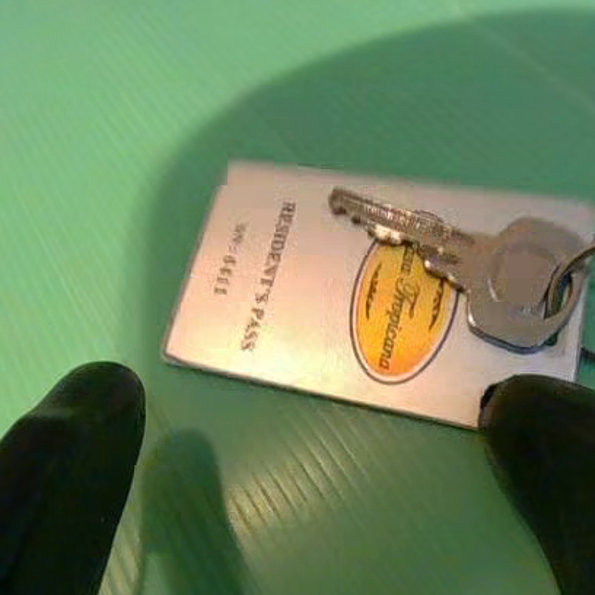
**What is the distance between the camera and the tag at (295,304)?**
12.0 cm

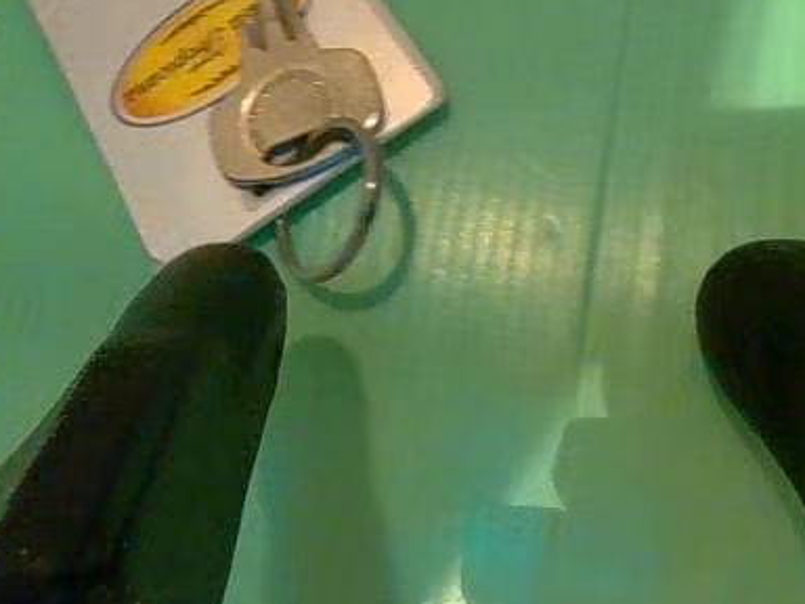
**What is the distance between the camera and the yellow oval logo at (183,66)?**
13.4 cm

